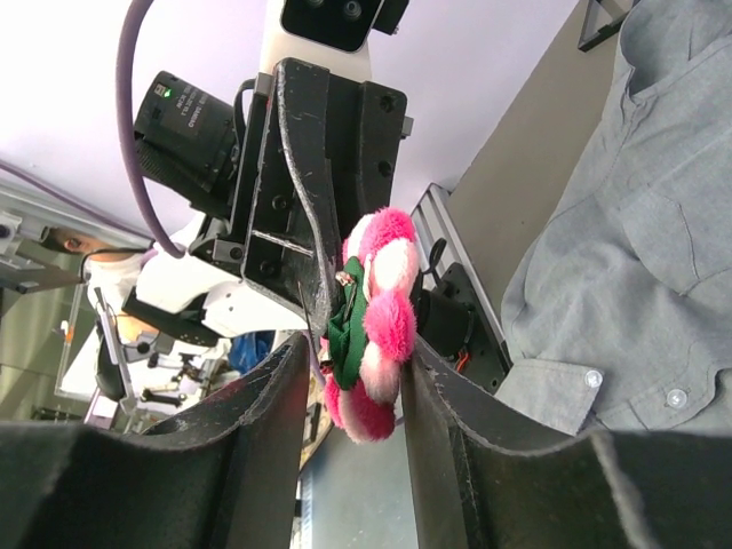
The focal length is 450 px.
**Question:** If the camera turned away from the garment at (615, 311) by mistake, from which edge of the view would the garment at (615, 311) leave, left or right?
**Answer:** right

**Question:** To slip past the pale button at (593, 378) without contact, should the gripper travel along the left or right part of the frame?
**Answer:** left

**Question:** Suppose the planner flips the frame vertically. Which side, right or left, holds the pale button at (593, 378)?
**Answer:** right

